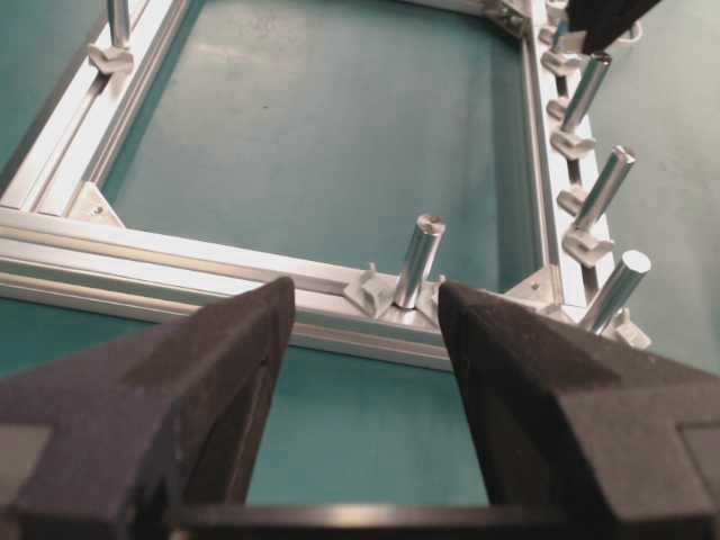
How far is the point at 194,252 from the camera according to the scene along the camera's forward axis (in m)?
0.335

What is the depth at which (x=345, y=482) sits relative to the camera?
0.302m

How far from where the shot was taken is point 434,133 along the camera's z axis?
0.467 metres

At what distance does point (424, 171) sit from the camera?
44.1 cm

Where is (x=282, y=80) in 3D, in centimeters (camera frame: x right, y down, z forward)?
(-4.3, -12.4, 47.7)

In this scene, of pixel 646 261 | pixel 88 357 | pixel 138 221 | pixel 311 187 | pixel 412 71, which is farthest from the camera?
pixel 412 71

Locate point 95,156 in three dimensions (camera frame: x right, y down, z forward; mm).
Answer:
(-130, -56, 369)

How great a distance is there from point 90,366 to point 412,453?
246 millimetres

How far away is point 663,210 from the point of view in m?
0.454

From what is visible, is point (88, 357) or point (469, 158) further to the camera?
point (469, 158)

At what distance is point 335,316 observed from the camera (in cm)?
32.3

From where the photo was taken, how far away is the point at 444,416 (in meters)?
0.329

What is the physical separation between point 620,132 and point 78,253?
0.371 m

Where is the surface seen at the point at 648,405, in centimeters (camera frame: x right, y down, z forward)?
(3.2, 1.5, 7.5)

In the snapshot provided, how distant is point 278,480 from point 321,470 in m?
0.019

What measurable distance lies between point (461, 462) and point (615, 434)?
0.834 feet

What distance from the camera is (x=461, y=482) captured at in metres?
0.310

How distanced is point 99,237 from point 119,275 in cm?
2.4

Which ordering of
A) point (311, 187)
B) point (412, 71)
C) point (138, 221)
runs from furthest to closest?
1. point (412, 71)
2. point (311, 187)
3. point (138, 221)

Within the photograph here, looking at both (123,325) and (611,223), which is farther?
(611,223)

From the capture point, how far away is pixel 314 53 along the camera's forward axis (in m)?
0.504

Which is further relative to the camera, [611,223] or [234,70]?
[234,70]

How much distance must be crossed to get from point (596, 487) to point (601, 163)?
44.3 cm
